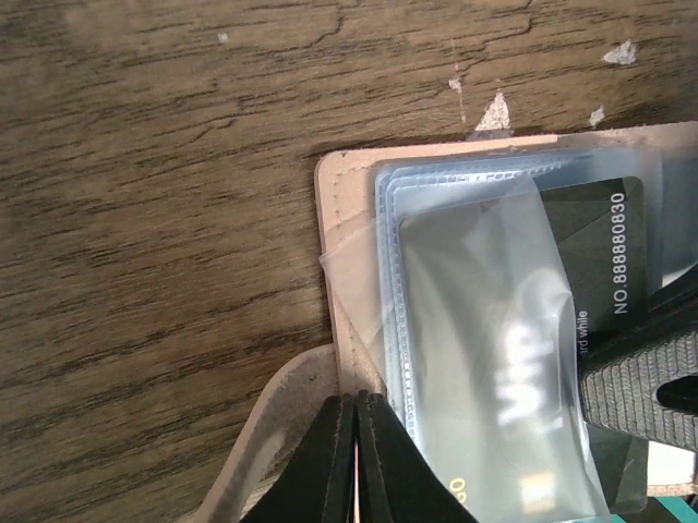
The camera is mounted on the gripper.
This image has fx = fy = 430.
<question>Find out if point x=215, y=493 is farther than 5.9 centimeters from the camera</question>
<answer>yes</answer>
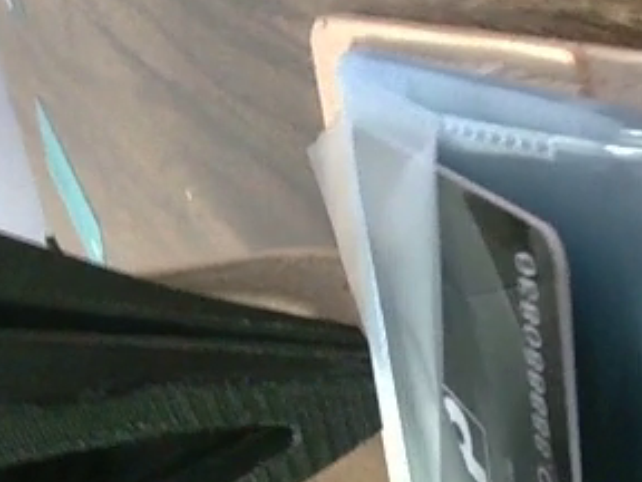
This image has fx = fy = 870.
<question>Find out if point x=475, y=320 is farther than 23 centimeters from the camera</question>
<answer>no</answer>
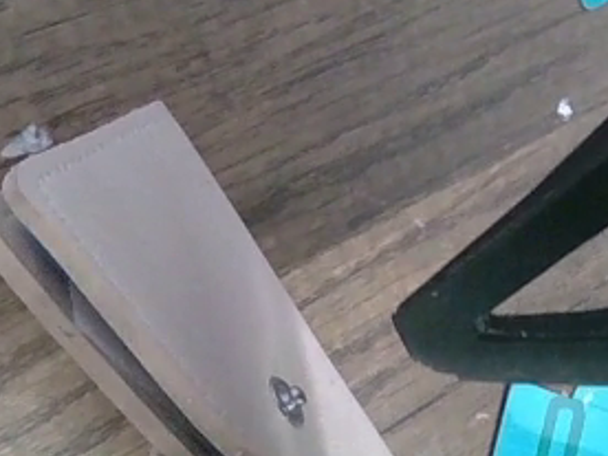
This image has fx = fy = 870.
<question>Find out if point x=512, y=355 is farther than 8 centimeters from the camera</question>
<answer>yes</answer>
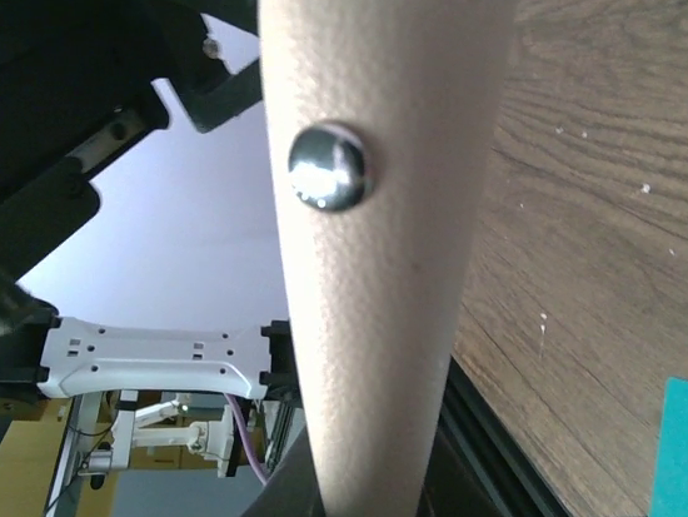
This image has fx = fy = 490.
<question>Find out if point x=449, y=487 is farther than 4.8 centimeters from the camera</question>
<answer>yes</answer>
